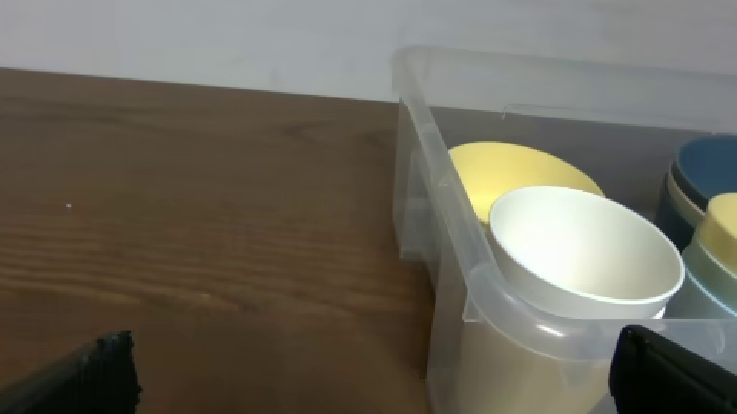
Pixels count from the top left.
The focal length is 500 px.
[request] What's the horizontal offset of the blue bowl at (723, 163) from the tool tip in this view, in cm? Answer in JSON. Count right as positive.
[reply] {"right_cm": 28.7}
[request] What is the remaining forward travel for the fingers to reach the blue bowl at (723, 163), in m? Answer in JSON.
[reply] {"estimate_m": 0.290}
